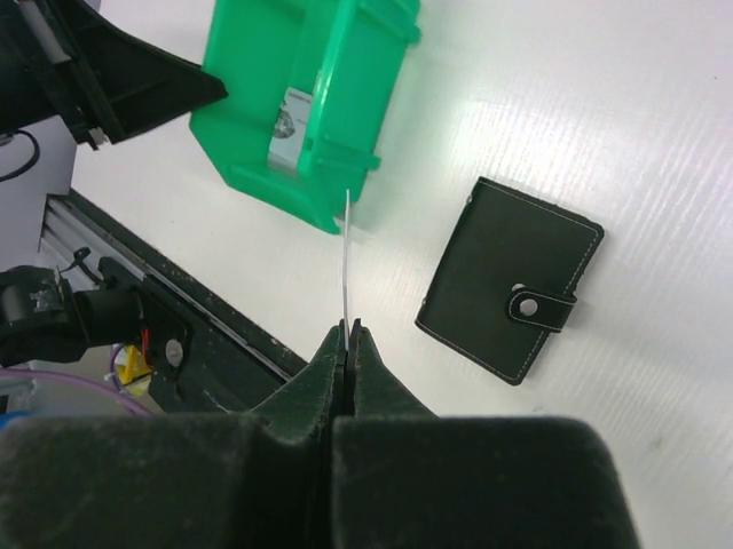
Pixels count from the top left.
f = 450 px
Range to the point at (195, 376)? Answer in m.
0.464 m.
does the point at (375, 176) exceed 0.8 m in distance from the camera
No.
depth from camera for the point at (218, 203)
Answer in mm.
435 mm.
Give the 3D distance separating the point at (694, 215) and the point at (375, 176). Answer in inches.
7.7 in.
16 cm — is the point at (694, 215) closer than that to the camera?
No.
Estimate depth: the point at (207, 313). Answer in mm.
453 mm.
